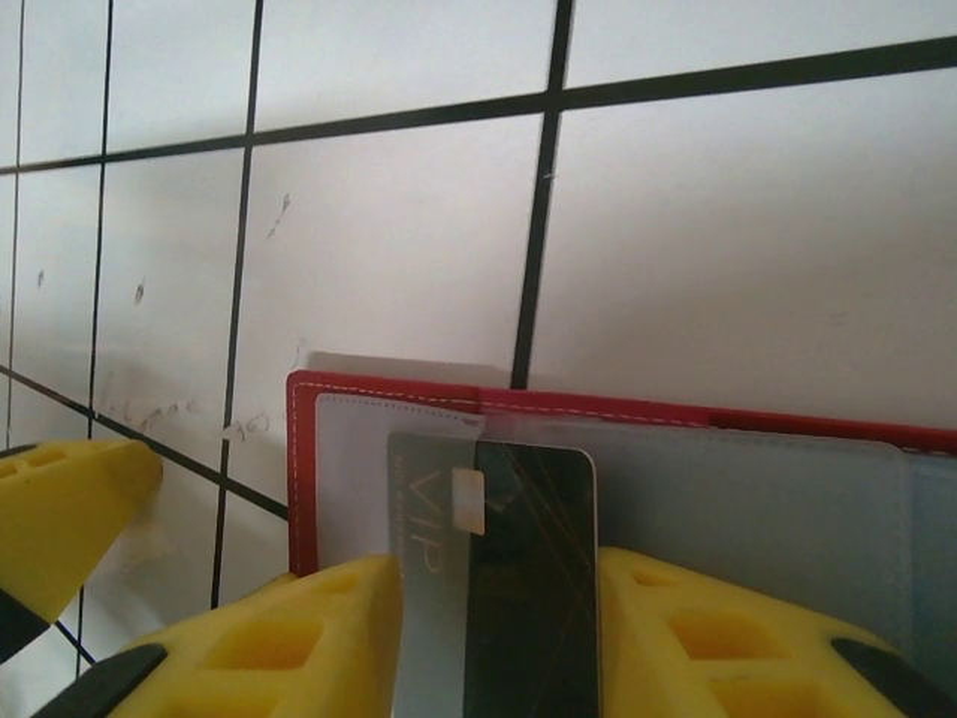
Moving the red card holder at x=778, y=479 the greatest distance sideways to touch a side border, which border, right or left, would it touch?
Answer: Left.
Is more or less of the red card holder at x=778, y=479 found on the photo's right half than on its left half?
Answer: More.
